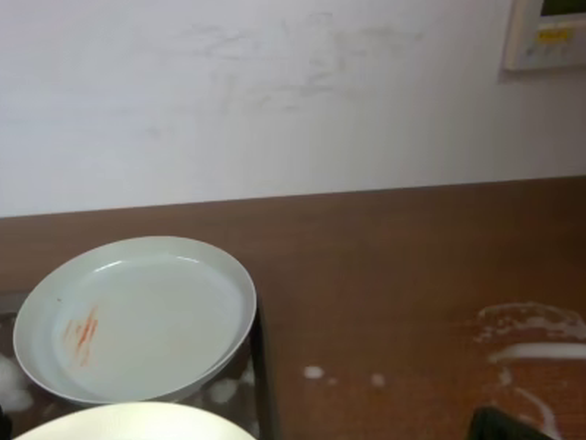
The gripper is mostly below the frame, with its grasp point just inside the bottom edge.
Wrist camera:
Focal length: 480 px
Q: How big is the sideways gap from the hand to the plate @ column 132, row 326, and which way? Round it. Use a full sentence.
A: Centering the tool tip on the plate @ column 132, row 326 calls for a sideways translation of 8 centimeters left.
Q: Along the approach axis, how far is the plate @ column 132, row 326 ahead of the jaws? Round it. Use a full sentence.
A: The forward offset of the plate @ column 132, row 326 from the gripper's fingertips along the approach axis is 25 centimeters.
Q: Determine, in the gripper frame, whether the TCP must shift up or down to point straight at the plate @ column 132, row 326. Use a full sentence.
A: In the gripper's frame, pointing straight at the plate @ column 132, row 326 requires the gripper to move down.
